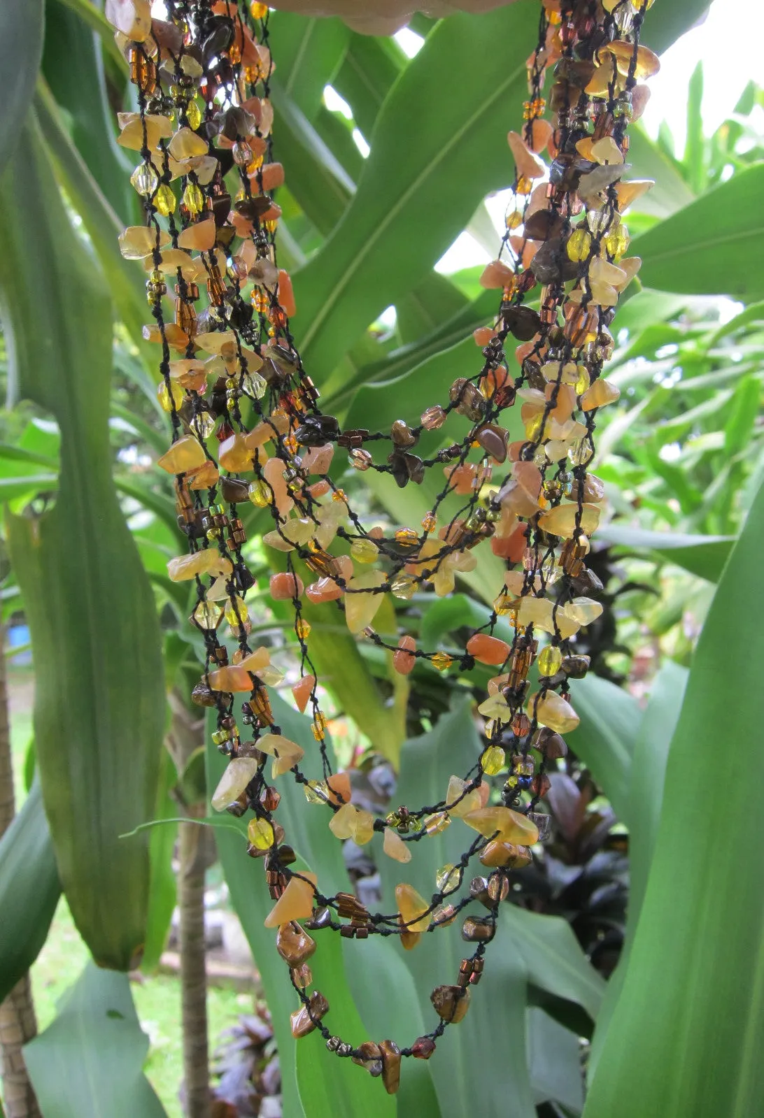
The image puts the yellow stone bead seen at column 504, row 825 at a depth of 183 mm.
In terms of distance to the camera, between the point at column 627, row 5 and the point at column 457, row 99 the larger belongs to the point at column 457, row 99.
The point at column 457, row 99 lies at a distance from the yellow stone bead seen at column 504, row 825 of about 170 mm.
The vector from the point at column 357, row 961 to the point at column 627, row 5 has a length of 215 mm.
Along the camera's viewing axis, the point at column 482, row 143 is 241 mm out.
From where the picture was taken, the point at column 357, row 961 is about 239 mm away.
